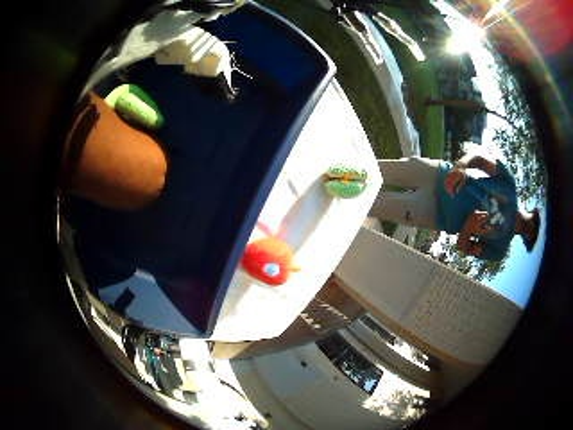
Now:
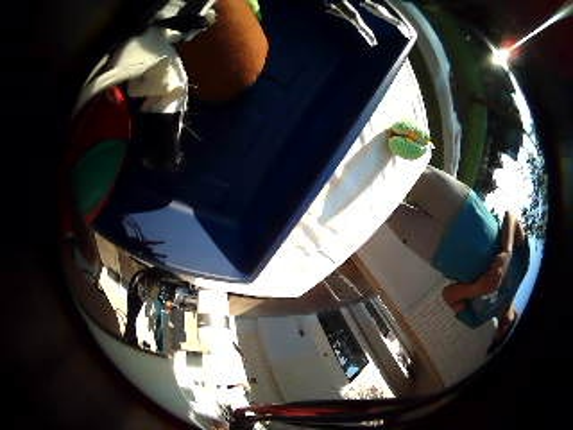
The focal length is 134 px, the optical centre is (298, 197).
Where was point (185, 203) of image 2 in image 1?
[147, 271]
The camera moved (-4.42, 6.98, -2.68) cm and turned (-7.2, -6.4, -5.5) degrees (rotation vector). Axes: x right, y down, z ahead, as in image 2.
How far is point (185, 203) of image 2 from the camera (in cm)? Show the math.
Match in image 1: (147, 271)
Lens distortion: too large to triangulate
Depth ≈ 18.2 cm
